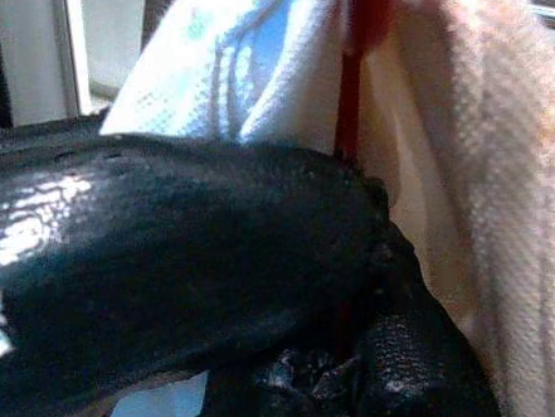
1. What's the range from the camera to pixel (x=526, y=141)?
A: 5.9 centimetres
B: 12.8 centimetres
A
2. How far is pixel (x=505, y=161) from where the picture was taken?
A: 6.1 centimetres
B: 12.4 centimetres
A
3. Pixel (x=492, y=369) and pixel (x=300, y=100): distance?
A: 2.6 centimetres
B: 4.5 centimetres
B
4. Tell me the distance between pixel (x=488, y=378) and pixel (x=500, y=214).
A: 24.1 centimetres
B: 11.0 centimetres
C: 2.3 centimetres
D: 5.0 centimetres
C
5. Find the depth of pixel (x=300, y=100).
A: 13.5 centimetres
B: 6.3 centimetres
B
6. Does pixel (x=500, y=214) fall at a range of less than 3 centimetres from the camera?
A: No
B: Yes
A
